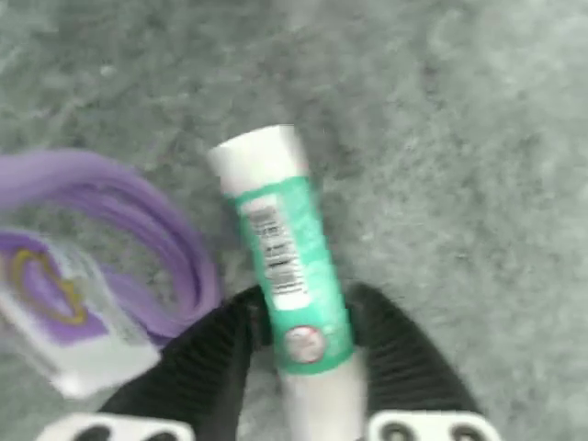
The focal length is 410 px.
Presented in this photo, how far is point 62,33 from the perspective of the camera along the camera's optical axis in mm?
105

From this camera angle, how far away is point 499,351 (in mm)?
129

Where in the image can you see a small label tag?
(60, 322)

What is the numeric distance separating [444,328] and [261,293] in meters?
0.057

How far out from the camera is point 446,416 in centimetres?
7.7

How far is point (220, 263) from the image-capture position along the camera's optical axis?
4.60 inches

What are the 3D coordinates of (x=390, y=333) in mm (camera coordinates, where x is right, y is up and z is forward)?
(21, -28, 102)

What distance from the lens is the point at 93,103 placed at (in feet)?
0.354

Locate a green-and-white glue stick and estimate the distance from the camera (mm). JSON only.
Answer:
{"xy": [280, 243], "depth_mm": 104}

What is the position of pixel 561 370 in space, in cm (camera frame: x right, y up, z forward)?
(8.2, -4.8, 13.2)

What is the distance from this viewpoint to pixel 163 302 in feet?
0.378

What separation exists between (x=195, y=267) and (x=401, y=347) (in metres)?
0.058

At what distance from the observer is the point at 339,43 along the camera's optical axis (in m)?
0.111

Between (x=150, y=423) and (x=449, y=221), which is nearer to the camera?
(x=150, y=423)

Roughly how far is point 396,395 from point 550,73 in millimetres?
99

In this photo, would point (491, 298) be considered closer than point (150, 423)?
No

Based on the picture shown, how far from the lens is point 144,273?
0.114 m

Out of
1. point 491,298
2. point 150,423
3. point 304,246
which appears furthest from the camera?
point 491,298

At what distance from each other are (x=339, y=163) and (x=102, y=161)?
0.207ft
